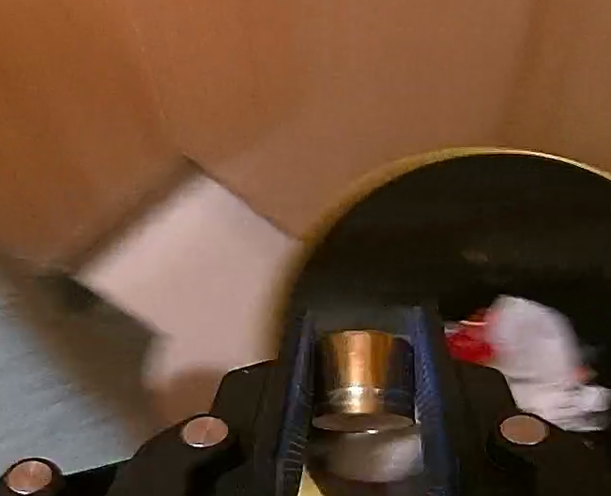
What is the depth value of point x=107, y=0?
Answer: It's about 22.4 in away.
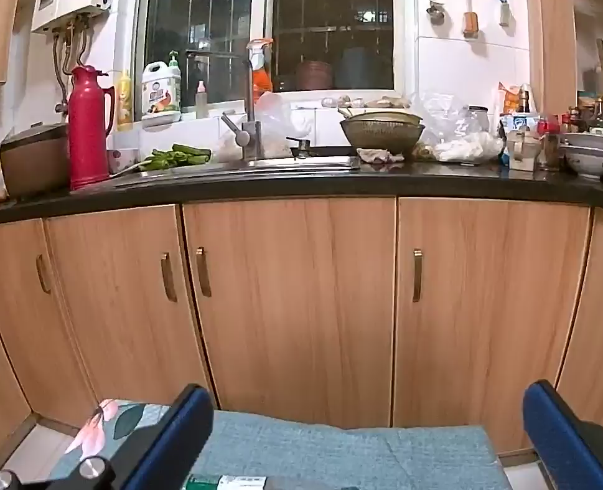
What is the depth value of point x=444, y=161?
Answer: It's about 36.0 in away.
